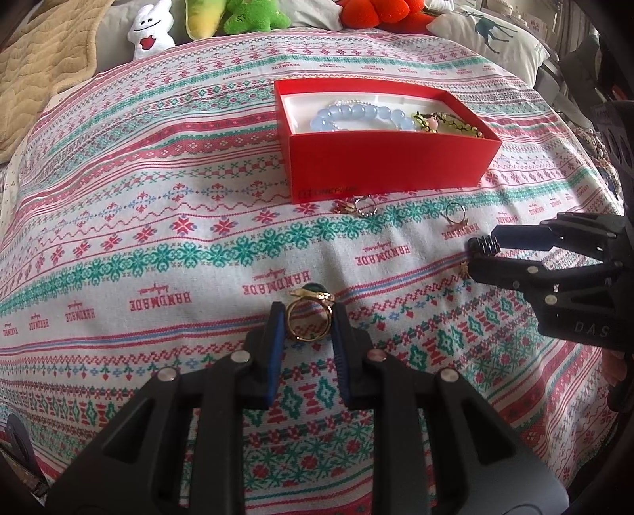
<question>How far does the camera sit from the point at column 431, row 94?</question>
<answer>Looks like 7.4 inches.</answer>
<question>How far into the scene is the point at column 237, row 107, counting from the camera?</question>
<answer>Roughly 8.6 inches.</answer>
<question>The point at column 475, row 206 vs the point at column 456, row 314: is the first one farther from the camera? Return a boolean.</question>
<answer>True</answer>
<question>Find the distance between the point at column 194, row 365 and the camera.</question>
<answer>About 4.2 inches.</answer>
